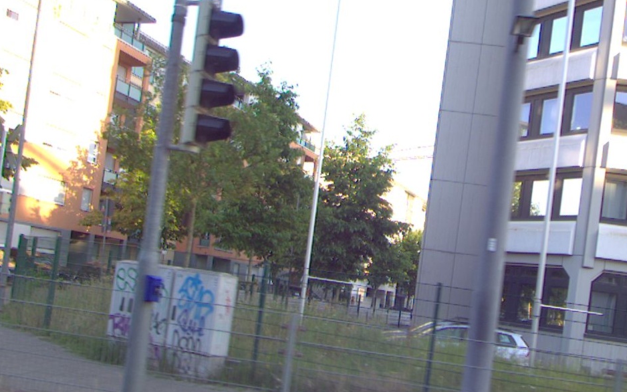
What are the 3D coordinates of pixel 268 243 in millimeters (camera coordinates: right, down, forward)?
(-1308, 1354, 19817)

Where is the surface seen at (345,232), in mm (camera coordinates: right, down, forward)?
(1322, 1416, 26608)

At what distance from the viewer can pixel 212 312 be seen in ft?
29.5

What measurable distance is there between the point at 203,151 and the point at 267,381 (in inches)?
176

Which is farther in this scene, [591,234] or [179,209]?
[591,234]

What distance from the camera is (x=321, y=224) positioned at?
24585 mm

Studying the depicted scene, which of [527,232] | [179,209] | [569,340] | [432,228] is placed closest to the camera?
[179,209]

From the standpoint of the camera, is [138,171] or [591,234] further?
[591,234]

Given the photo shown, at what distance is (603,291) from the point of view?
75.2ft

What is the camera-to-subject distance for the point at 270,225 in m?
19.7

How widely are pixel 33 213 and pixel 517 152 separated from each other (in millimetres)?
35925

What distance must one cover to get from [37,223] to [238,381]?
3330cm

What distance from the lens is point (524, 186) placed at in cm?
2615

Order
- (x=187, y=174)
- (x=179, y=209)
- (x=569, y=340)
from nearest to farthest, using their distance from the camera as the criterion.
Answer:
(x=187, y=174)
(x=179, y=209)
(x=569, y=340)

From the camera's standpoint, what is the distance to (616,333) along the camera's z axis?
22.6 metres

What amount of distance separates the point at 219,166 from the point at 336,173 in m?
14.1

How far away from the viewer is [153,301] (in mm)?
5170

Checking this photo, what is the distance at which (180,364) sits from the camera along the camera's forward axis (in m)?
9.14

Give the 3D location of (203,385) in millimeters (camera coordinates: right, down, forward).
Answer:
(-1470, 2447, 8806)

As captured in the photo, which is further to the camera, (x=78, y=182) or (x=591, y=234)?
(x=78, y=182)

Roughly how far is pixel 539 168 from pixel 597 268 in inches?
175

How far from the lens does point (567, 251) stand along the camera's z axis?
921 inches

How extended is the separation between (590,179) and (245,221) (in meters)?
12.8
